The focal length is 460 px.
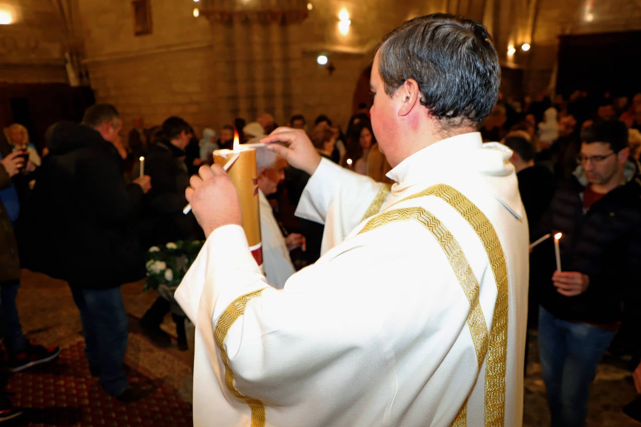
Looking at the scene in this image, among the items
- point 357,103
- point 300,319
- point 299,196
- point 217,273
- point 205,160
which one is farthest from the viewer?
point 357,103

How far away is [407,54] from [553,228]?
1.75m

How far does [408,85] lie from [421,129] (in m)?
0.12

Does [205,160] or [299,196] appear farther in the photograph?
[205,160]

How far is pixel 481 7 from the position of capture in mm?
12798

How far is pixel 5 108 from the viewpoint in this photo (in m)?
10.4

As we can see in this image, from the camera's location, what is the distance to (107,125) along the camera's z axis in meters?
2.98

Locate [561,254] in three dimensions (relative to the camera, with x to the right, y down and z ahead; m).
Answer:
(1.24, 0.21, 2.33)

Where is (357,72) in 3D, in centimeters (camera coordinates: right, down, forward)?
(82, -312, 1016)

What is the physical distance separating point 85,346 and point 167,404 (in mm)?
779

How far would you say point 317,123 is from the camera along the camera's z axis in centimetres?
737

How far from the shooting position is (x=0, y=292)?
3056 mm

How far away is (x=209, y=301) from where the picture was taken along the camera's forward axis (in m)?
1.03

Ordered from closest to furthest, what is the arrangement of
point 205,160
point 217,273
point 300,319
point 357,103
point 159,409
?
point 300,319 < point 217,273 < point 159,409 < point 205,160 < point 357,103

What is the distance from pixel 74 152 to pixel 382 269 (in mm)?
2281

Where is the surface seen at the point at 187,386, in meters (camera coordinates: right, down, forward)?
(-0.92, 1.20, 3.17)

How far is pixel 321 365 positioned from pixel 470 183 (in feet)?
1.80

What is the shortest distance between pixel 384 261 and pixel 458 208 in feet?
0.84

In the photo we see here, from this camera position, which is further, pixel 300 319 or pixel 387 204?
pixel 387 204

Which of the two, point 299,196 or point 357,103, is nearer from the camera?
point 299,196

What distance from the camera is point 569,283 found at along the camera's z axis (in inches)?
81.0

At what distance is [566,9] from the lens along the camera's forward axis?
14.5m

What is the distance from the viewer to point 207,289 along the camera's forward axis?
1.05m
